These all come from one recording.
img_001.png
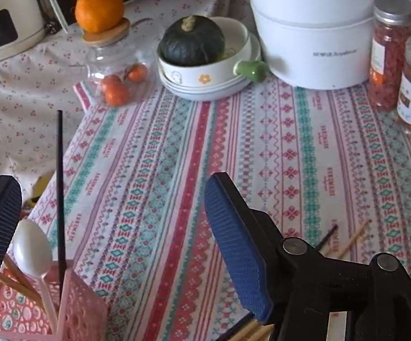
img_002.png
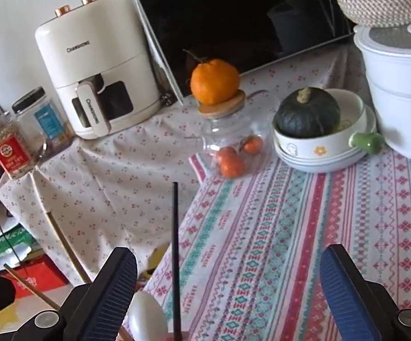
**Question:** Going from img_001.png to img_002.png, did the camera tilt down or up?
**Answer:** up

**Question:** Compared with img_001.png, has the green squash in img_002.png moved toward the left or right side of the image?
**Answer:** right

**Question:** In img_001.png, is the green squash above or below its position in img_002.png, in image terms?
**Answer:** above

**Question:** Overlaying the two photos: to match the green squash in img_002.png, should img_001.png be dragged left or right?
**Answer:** right

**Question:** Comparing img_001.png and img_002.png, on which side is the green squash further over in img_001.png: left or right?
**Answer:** left

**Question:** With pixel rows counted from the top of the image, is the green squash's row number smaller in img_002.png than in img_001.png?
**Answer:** no

